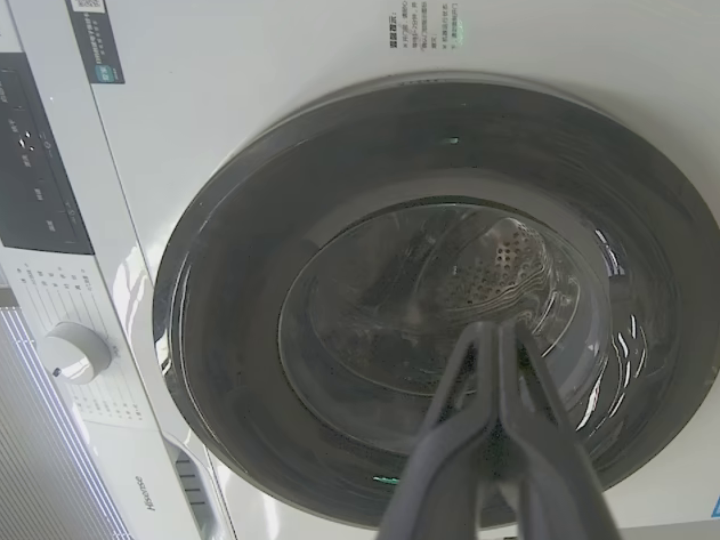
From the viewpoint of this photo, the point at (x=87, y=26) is 39 cm away.
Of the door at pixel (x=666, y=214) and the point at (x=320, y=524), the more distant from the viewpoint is the point at (x=320, y=524).
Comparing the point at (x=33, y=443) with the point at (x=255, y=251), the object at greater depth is the point at (x=33, y=443).
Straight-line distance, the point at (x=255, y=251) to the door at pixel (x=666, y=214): 30 cm.
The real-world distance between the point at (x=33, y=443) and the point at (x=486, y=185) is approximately 167 cm.
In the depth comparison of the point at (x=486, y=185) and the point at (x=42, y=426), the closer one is the point at (x=486, y=185).
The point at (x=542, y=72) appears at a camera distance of 37 cm.
